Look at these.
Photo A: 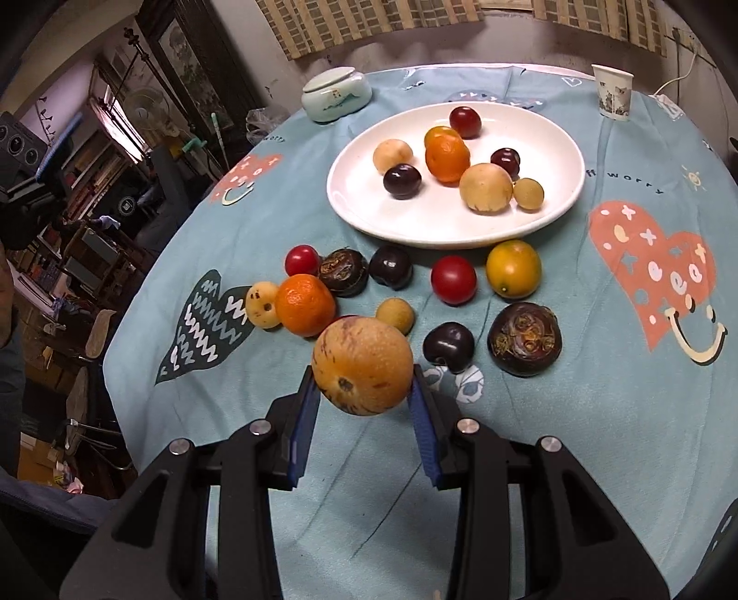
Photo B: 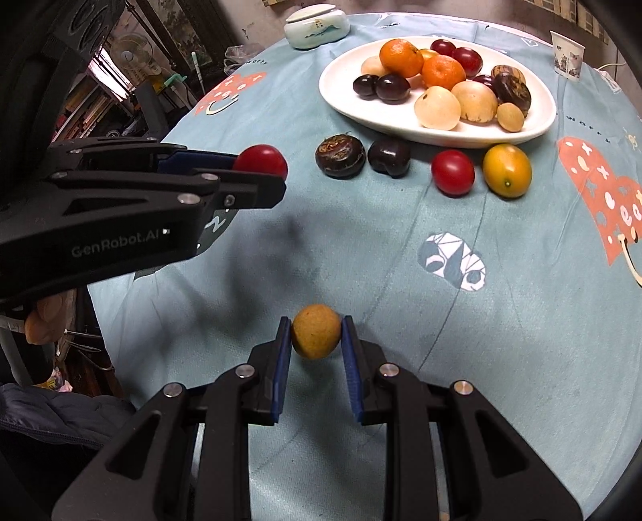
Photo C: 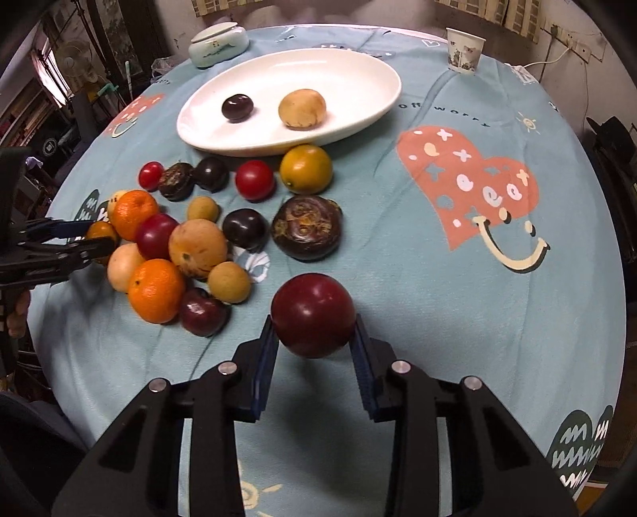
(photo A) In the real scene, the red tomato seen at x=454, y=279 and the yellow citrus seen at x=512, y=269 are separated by 3.8 centimetres, point to point.
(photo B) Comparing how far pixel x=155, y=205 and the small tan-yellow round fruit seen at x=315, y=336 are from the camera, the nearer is pixel x=155, y=205.
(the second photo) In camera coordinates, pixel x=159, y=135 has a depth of 149.2 centimetres.
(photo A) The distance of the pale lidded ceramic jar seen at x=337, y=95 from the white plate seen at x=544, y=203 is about 39.8 centimetres.
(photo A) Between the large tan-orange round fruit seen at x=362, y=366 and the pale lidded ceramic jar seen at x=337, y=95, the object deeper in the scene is the pale lidded ceramic jar.
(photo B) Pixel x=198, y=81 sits 120.9 centimetres from the camera.
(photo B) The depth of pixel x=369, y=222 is 16.2 centimetres.
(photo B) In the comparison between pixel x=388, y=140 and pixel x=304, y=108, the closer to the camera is pixel x=388, y=140.
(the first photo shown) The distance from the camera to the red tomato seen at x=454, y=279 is 17.4 centimetres.
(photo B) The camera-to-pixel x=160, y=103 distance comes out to 135.0 centimetres.
